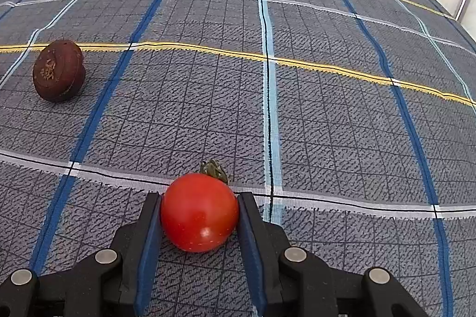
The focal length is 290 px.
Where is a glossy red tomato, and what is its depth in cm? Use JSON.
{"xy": [199, 212], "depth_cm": 10.2}
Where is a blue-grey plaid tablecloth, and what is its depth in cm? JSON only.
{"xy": [340, 116], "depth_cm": 16.3}
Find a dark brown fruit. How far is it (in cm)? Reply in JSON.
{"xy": [60, 77], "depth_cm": 16.0}
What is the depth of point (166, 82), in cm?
18.3
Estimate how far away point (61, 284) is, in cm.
6.8
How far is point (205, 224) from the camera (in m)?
0.10
